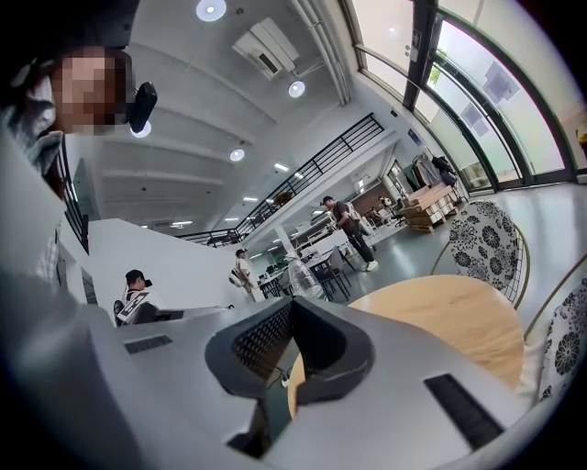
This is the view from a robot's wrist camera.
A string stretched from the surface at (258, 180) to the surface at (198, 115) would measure 123 in.
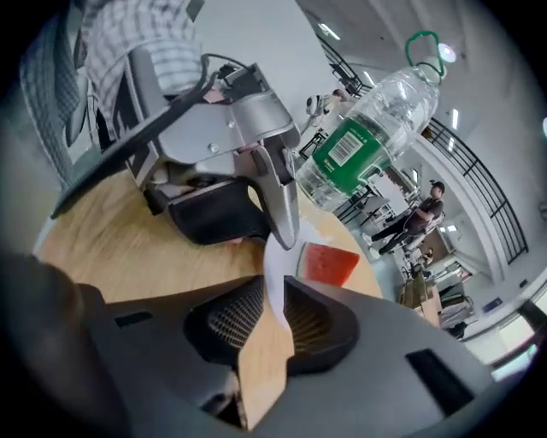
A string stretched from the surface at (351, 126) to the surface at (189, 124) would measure 6 in.
